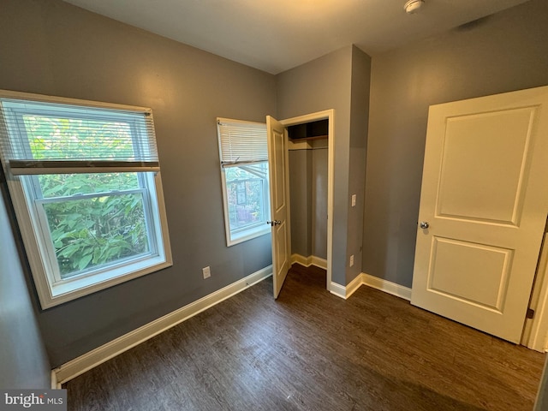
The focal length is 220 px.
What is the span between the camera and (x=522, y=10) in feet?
4.95

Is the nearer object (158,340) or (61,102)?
(61,102)

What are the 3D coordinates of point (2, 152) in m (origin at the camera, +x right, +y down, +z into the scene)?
(-1.53, -0.30, 1.23)

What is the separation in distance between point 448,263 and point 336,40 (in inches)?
87.8

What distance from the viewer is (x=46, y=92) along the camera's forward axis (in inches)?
52.6

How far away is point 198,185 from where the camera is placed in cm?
209

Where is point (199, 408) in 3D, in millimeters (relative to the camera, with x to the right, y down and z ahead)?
(-464, 1273, 1361)

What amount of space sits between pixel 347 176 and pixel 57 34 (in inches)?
93.3

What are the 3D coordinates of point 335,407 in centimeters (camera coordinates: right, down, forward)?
(38, 125, 135)

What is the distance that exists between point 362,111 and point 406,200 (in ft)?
3.33

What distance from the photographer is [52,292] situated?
147 centimetres

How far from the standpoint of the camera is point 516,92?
1.53 metres

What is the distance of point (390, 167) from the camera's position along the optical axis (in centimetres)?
227

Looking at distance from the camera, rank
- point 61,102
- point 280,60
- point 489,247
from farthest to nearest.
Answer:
point 280,60 > point 489,247 > point 61,102

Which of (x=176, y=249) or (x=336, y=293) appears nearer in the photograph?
(x=176, y=249)

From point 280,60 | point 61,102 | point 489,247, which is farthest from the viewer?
point 280,60

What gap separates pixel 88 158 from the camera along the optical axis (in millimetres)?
1498

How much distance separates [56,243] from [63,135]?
74 cm

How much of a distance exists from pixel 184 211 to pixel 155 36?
1431 mm

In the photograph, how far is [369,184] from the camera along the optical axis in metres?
2.45

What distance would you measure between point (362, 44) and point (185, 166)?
1956 millimetres

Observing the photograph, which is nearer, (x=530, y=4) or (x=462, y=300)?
(x=530, y=4)

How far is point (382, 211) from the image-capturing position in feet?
7.86
